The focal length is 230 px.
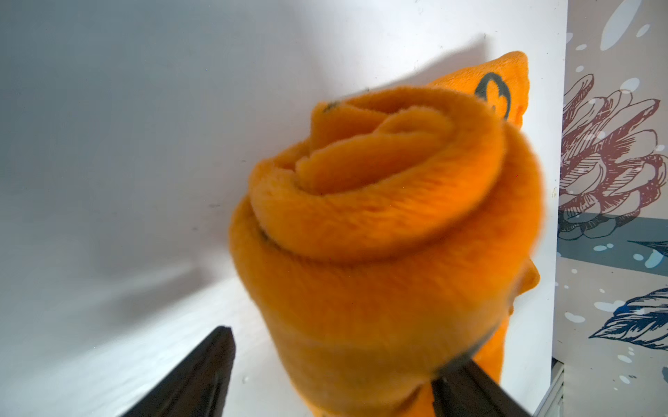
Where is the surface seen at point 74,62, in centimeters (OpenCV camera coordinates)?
(-9.1, -4.7, 8.3)

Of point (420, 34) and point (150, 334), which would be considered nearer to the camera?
point (150, 334)

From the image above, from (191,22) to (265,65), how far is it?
33 mm

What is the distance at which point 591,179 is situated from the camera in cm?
40.3

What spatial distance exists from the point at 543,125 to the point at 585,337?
0.42 meters

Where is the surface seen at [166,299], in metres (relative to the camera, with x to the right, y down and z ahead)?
(-0.073, 0.040, 0.104)

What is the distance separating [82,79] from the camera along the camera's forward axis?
84mm

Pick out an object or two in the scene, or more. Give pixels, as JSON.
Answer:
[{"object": "roll", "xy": [379, 234]}]

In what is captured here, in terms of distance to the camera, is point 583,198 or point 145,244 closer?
point 145,244

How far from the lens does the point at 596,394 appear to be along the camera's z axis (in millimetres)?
460

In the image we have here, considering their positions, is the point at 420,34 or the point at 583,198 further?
the point at 583,198

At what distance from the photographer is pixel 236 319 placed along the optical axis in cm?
12.1

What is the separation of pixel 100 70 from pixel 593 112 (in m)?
0.61

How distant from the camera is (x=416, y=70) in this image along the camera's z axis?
0.18 meters

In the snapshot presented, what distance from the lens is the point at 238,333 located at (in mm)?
122

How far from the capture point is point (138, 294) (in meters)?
0.10

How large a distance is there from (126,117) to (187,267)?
0.205 feet

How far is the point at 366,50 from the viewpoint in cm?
15.0
